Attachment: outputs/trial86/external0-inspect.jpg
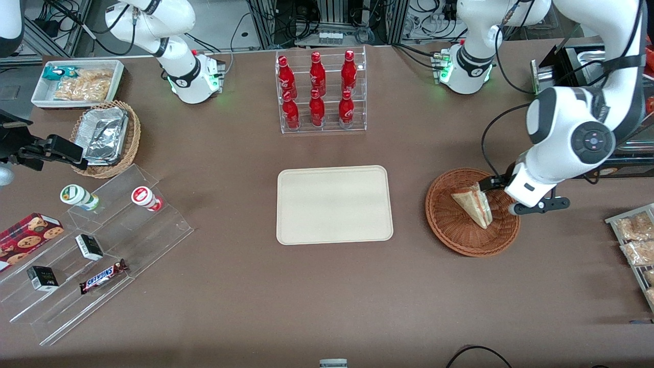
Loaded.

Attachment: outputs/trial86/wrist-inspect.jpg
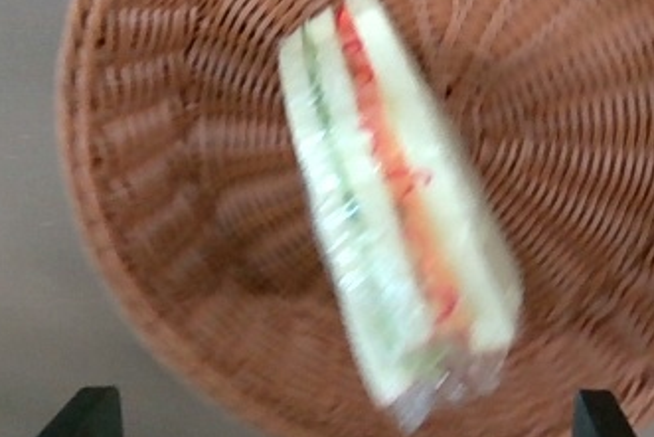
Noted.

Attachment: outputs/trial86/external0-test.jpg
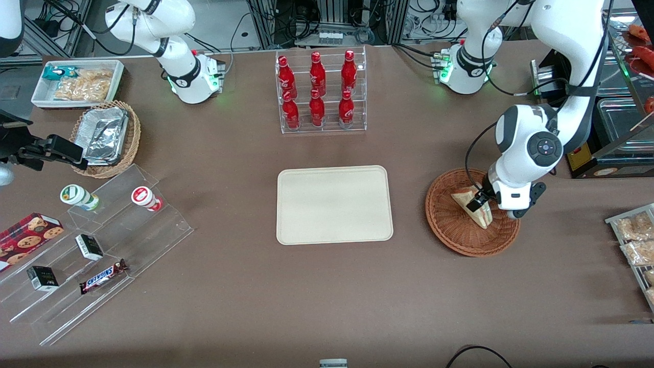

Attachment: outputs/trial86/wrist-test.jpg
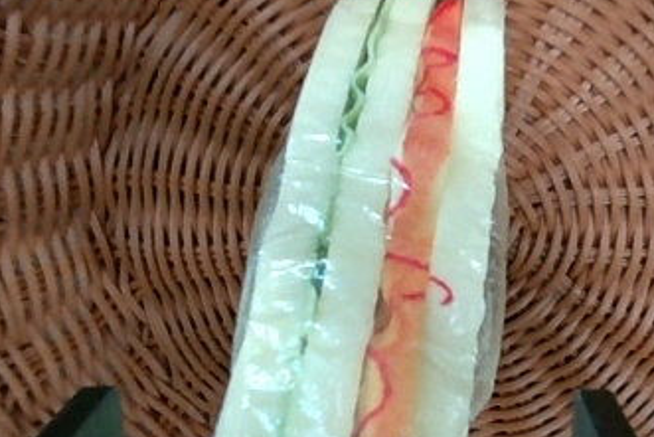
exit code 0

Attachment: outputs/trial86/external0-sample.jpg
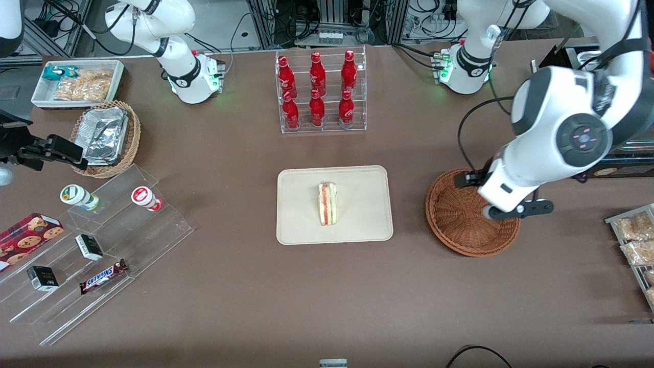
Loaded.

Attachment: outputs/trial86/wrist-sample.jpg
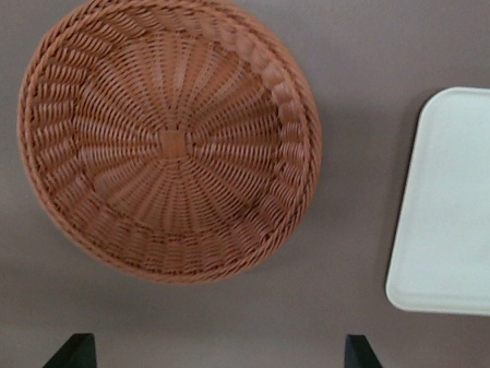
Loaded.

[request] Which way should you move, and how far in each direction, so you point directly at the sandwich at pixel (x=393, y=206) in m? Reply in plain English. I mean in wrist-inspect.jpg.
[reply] Pointing the fingers straight at the sandwich at pixel (x=393, y=206) calls for a shift of 0.007 m right and 0.019 m up.
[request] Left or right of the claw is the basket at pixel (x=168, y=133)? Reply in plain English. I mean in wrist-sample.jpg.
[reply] With the gripper as reference, the basket at pixel (x=168, y=133) sits to the left.
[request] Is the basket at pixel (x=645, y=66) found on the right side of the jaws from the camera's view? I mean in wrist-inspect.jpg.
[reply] yes
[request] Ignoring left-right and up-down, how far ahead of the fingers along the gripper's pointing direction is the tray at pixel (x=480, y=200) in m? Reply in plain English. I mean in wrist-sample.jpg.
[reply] In the gripper's forward direction, the gap from the tips to the tray at pixel (x=480, y=200) measures 0.312 m.
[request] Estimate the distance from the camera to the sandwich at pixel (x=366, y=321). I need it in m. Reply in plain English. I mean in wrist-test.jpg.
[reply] The sandwich at pixel (x=366, y=321) sits 0.157 m from the camera.
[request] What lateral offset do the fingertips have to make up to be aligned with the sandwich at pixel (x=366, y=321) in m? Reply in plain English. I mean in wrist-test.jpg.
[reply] The horizontal offset in the image from the tool tip to the sandwich at pixel (x=366, y=321) is 0.003 m right.
